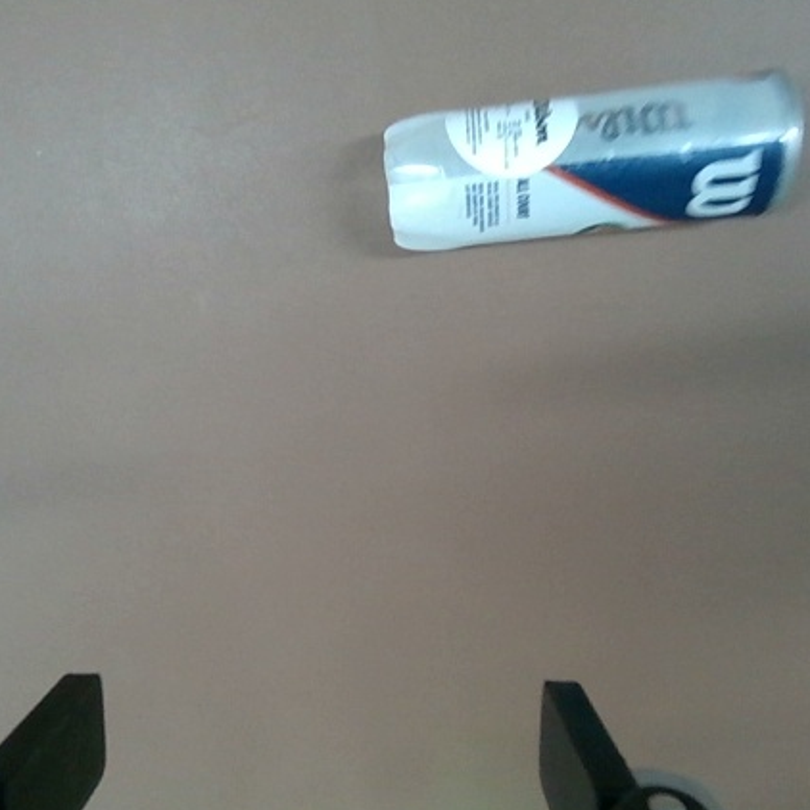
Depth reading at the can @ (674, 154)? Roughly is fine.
38 cm
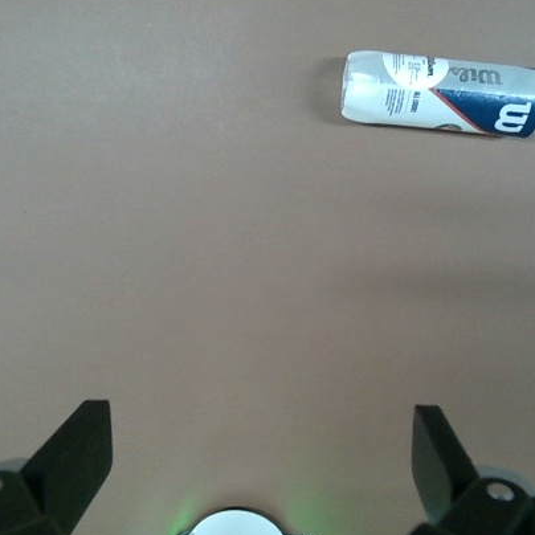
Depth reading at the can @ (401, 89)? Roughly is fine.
53 cm
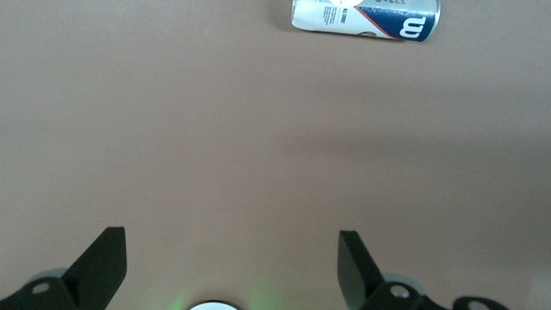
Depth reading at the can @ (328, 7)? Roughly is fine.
53 cm
